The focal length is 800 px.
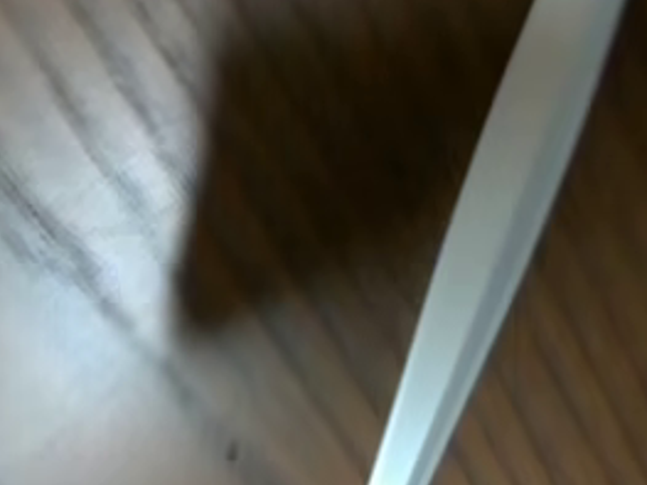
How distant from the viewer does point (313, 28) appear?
0.101 m

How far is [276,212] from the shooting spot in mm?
110

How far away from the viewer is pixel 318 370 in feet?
0.391

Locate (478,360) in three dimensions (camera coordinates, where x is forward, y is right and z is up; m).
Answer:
(0.116, 0.023, -0.017)

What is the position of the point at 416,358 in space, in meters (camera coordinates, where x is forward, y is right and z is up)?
(0.117, 0.014, -0.017)

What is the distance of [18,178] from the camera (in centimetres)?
11.2

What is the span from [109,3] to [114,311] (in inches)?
1.70

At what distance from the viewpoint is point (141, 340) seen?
0.120 meters

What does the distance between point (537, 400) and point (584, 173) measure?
0.036m

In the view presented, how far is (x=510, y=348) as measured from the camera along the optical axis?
0.115 m

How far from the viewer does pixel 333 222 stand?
4.34 inches

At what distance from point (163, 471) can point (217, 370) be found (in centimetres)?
2.2

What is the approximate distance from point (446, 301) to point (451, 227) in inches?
0.44

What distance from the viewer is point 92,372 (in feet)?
0.402

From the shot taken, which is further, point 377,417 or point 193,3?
point 377,417

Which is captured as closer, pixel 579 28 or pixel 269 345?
pixel 579 28

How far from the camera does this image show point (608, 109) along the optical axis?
10.1 cm

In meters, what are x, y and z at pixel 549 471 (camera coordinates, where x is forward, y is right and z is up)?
(0.123, 0.036, -0.036)

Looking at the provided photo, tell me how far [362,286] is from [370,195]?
0.014 m
